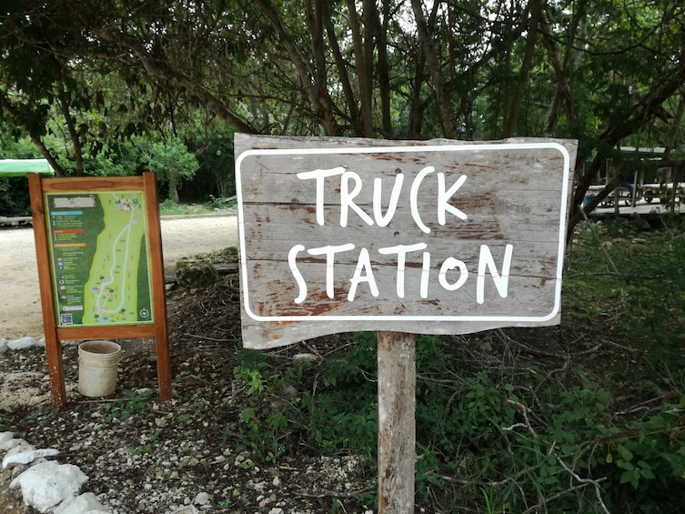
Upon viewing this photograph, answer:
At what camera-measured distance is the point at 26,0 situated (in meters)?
3.94

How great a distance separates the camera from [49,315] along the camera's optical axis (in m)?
3.43

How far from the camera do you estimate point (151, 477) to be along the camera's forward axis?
2.62 meters

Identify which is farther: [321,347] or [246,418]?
[321,347]

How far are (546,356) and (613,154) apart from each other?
1478 mm

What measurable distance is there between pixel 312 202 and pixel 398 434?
73cm

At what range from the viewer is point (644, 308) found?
3297 mm

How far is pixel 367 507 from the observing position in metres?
2.37

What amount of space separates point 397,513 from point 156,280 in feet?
8.15

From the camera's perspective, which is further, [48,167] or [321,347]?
[48,167]

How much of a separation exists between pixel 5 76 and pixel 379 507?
521 cm

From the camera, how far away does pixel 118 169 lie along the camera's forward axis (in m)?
20.3

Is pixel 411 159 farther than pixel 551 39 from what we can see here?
No

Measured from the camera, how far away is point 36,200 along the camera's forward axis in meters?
3.33

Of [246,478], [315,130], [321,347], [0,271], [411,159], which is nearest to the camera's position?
[411,159]

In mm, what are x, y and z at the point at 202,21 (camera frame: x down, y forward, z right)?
(-2243, 4887, -1334)

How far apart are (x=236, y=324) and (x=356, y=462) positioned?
8.27ft

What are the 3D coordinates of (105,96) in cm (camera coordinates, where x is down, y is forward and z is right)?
(-233, 746, -344)

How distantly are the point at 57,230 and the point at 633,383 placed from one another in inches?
149

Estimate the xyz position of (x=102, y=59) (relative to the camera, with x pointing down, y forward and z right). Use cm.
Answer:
(-204, 531, -249)

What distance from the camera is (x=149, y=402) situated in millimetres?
3445

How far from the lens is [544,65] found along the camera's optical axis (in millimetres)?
5188

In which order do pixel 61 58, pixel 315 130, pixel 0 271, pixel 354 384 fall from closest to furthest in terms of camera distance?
pixel 354 384 < pixel 61 58 < pixel 315 130 < pixel 0 271
